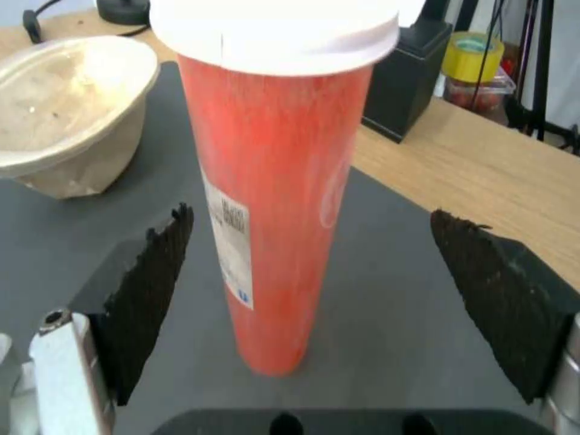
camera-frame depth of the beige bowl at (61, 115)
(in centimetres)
The distance from the camera to the beige bowl at (61, 115) is 32.0 centimetres.
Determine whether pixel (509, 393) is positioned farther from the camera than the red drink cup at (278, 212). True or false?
true
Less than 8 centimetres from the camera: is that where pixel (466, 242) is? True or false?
false
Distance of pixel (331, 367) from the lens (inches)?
Pixel (331, 367) is at a depth of 8.5 inches.
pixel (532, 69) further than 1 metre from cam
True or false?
true
